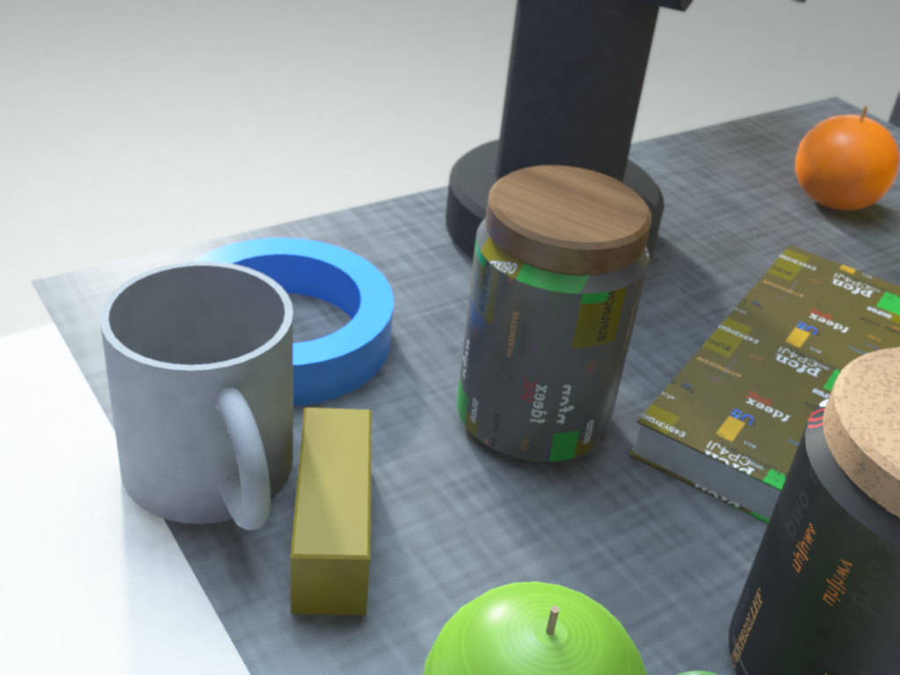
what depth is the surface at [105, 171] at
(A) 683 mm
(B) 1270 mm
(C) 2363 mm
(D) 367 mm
(C) 2363 mm
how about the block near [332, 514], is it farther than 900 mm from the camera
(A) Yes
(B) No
(B) No
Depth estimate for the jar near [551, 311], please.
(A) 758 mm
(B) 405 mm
(B) 405 mm
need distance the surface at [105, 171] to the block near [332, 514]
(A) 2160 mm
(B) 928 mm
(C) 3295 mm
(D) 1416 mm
(A) 2160 mm
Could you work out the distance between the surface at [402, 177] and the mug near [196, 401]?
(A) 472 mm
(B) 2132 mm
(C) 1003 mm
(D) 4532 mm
(B) 2132 mm
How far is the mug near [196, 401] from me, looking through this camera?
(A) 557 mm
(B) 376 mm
(B) 376 mm
